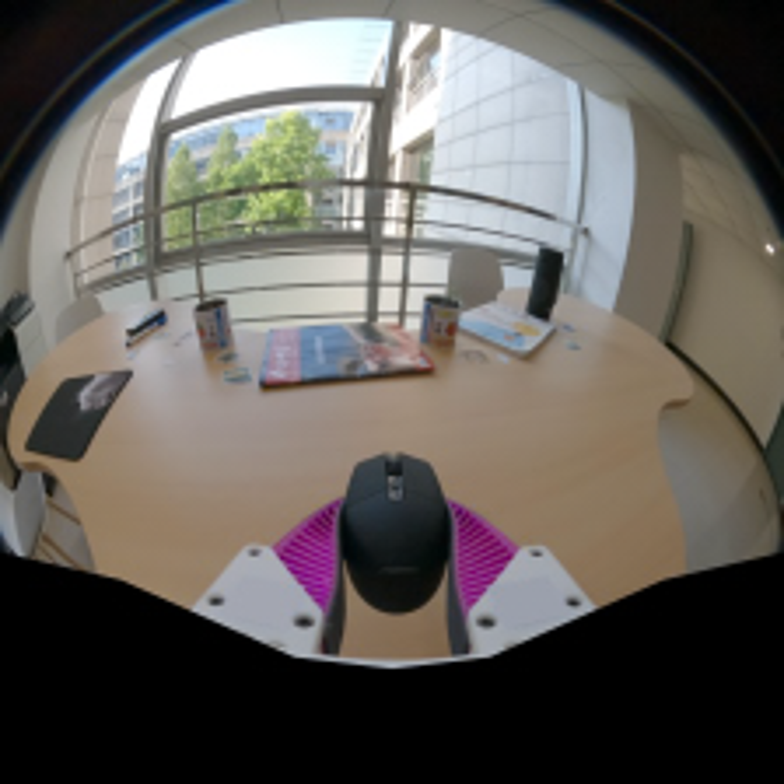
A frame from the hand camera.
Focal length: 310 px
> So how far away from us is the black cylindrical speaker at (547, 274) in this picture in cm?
73.4
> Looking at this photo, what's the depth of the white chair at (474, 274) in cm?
147.8
